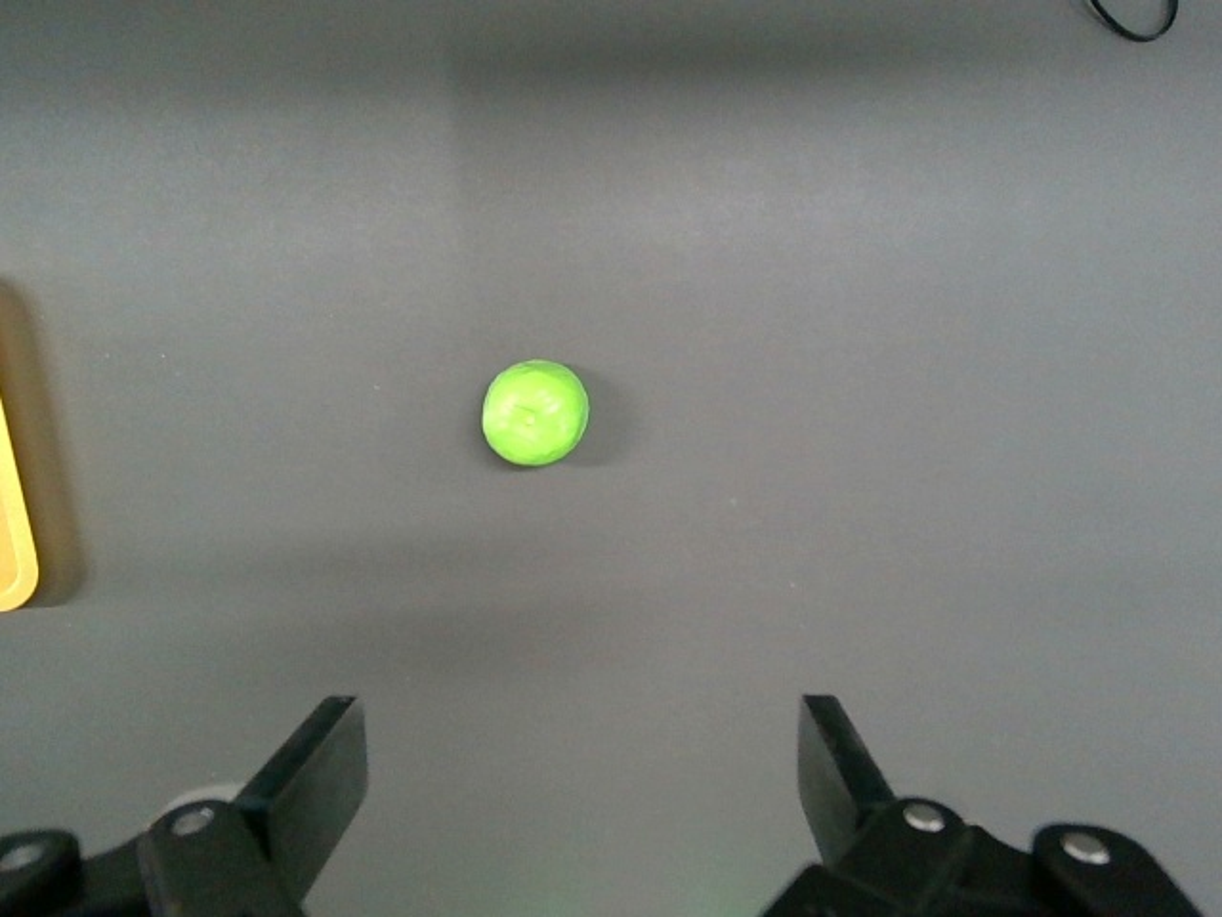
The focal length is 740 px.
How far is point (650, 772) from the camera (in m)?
0.631
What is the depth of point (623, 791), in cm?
63.5
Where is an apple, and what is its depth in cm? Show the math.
Location: (533, 413)
Edge pixels: (482, 413), (589, 413)
Span in the image = 589 - 482 = 107 px
Physical span ~ 7.5 cm
Depth = focal length * physical span / span in the image = 740 * 7.5 / 107 = 51.9 cm
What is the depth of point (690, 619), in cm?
60.5
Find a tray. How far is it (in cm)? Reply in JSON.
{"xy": [14, 518], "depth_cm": 56.4}
